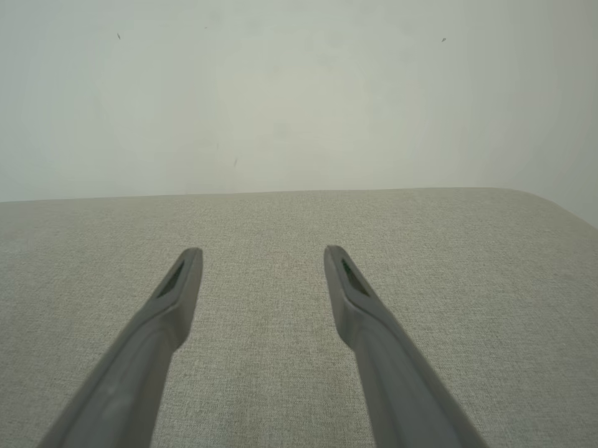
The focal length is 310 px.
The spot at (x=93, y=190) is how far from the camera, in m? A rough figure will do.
0.68 meters
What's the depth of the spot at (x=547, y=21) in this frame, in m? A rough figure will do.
0.55 meters
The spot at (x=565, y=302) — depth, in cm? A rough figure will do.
26 centimeters
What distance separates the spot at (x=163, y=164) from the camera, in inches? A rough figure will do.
26 inches
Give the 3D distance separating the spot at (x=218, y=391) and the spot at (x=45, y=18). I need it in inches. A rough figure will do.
29 inches
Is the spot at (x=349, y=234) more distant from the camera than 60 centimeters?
no
